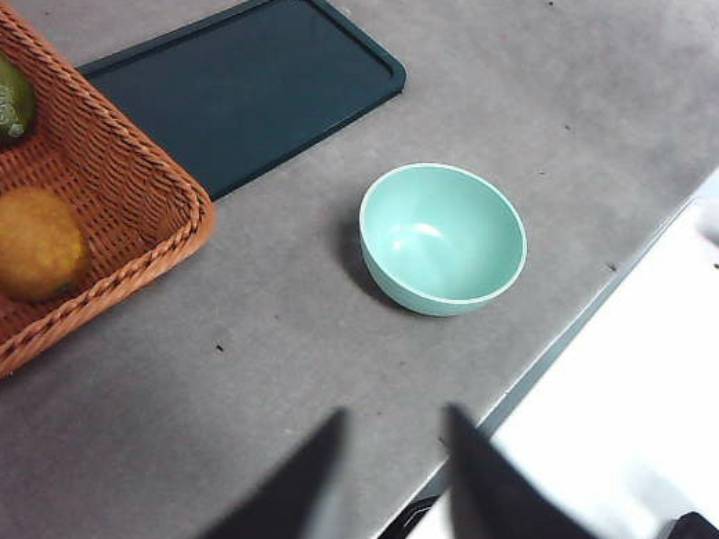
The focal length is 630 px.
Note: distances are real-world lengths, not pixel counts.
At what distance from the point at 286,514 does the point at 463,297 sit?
0.379 m

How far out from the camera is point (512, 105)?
0.604 meters

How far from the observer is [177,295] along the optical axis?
1.418ft

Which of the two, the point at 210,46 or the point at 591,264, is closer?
the point at 591,264

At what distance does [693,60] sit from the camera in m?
0.703

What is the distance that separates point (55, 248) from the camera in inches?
14.89

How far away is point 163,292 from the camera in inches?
17.01

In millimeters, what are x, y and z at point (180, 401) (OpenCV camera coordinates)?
(-109, 81, 393)

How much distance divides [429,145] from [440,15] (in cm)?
19.1

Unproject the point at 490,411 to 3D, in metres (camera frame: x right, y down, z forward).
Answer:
(0.090, 0.098, 0.427)

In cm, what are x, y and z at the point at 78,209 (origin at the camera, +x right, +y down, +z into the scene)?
(-19.2, -4.1, 44.6)

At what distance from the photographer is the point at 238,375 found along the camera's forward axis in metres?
0.408

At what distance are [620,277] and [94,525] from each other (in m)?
0.415

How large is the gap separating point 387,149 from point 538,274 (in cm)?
16.7

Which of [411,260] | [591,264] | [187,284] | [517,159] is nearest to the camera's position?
[187,284]

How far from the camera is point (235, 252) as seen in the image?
0.459m

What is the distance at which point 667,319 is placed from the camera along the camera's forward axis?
0.488 meters

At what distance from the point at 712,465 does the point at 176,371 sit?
368 mm

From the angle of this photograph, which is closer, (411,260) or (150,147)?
(150,147)

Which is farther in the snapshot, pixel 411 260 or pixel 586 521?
pixel 411 260

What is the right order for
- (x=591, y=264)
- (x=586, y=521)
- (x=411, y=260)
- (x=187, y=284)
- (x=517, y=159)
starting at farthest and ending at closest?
(x=517, y=159) > (x=591, y=264) > (x=411, y=260) > (x=187, y=284) > (x=586, y=521)

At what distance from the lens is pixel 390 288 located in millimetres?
428

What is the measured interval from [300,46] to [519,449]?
15.92 inches
